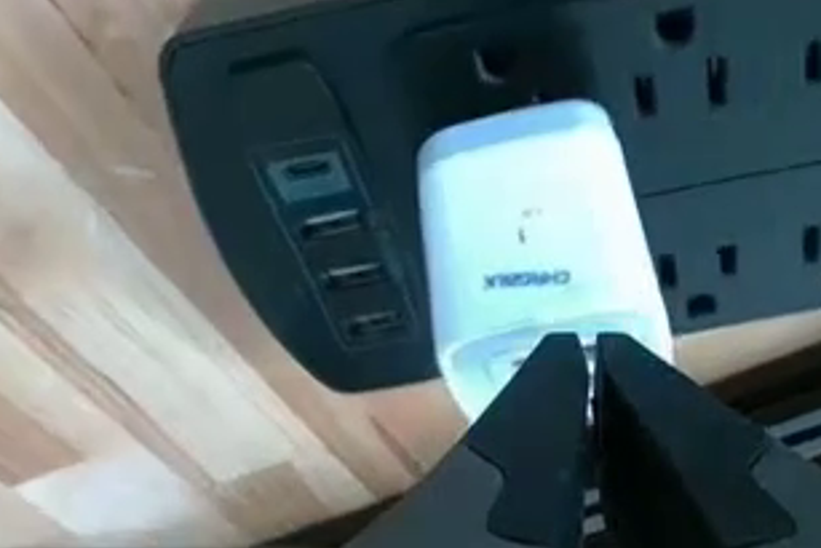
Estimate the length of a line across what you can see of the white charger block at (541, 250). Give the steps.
Real size ≈ 3.4 cm
Opposite edges: (430, 282), (641, 223)
Apparent size = √((641 − 430)² + (282 − 223)²) = 219 px
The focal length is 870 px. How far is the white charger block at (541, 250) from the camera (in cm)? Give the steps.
Distance from the camera = focal length × real size ÷ apparent size = 870 × 3.4 ÷ 219 = 13.5 cm
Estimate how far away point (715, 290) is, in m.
0.191
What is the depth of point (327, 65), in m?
0.152
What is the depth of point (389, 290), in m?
0.184
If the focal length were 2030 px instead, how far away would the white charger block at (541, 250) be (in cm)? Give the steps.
Distance from the camera = focal length × real size ÷ apparent size = 2030 × 3.4 ÷ 219 = 31.5 cm
